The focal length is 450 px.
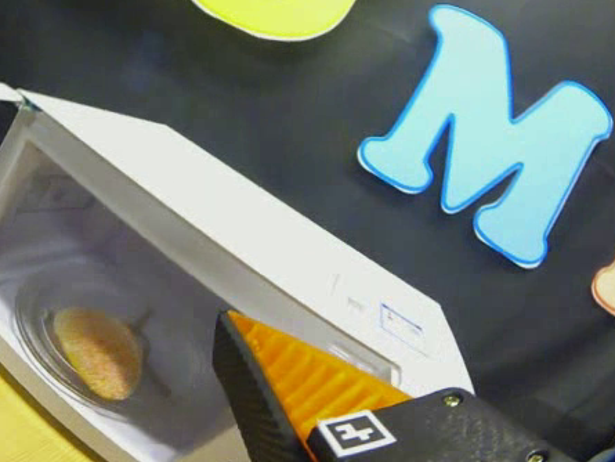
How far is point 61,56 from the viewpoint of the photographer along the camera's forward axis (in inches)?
24.22

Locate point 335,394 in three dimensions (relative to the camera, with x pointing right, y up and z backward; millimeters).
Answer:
(12, -49, -112)

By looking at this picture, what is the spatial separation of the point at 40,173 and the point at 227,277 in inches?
8.59

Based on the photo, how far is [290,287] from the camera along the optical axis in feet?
0.81

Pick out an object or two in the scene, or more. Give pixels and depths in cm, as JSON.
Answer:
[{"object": "microwave", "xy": [188, 213], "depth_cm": 25.8}, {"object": "food", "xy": [97, 352], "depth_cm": 33.6}]

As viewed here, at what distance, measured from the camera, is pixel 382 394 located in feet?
0.37

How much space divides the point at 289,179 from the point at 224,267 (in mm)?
403

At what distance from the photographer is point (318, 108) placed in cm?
61.4

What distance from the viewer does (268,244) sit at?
0.996 ft

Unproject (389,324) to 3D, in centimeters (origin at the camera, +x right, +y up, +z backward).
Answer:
(5.8, -6.9, -28.8)

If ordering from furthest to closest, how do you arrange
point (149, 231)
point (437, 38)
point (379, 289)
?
1. point (437, 38)
2. point (379, 289)
3. point (149, 231)

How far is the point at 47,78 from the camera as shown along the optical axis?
617 millimetres

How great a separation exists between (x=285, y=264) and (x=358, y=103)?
404 mm

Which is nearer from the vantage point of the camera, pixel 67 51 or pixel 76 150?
pixel 76 150

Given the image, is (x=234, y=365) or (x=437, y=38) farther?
(x=437, y=38)

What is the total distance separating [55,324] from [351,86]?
50.5 centimetres

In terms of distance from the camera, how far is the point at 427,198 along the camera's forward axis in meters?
0.61

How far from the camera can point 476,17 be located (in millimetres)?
566
